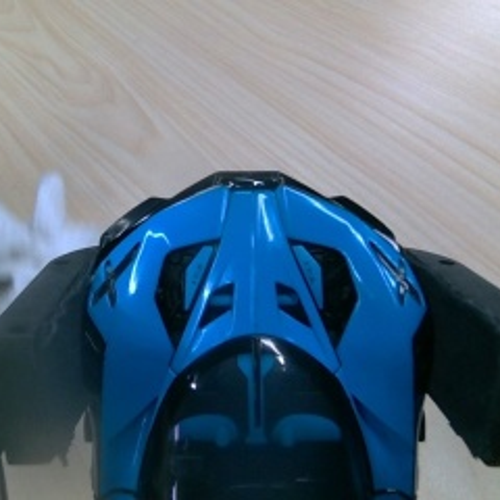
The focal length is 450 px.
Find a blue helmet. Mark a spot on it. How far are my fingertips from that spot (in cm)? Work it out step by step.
Where the fingertips would meet: at (243, 276), depth ≈ 11.2 cm
Blue helmet: at (255, 305), depth ≈ 7.3 cm
Ahead = object depth − fingertip depth = 7.3 − 11.2 = -3.9 cm
Right of the fingertips ≈ -0.1 cm
Down from the fingertips ≈ 0.2 cm
Straight-line distance = √(ahead² + right² + down²) = √((-3.9)² + (-0.1)² + 0.2²) = 3.9 cm
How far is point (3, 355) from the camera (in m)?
0.06
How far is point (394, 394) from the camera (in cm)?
7.3
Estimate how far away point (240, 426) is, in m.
0.07
